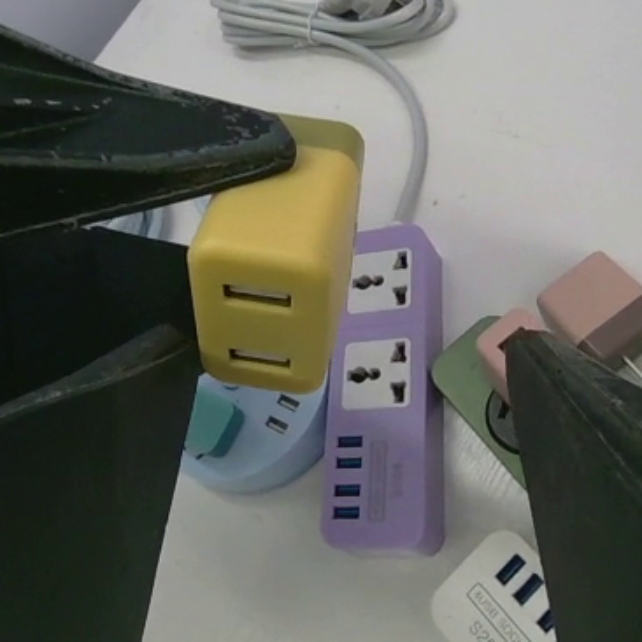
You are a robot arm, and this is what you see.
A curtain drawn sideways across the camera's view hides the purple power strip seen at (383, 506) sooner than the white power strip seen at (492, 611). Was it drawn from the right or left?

Left

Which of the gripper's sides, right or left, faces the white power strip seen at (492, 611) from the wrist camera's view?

Right

